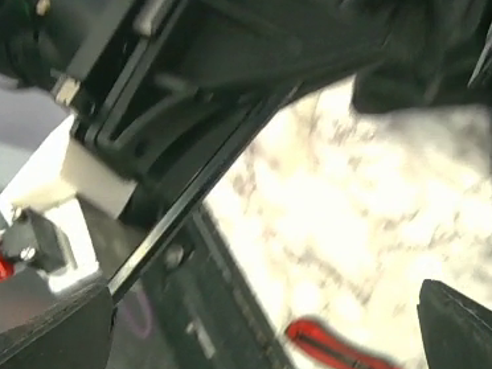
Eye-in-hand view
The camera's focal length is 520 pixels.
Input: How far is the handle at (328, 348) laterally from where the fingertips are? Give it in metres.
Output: Probably 0.052 metres to the right.
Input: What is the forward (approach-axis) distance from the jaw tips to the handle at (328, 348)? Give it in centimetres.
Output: 17.3 centimetres in the pointing direction.
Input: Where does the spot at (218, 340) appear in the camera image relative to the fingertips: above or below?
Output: In the camera image, the spot at (218, 340) is below the fingertips.
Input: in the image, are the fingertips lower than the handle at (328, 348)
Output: No.
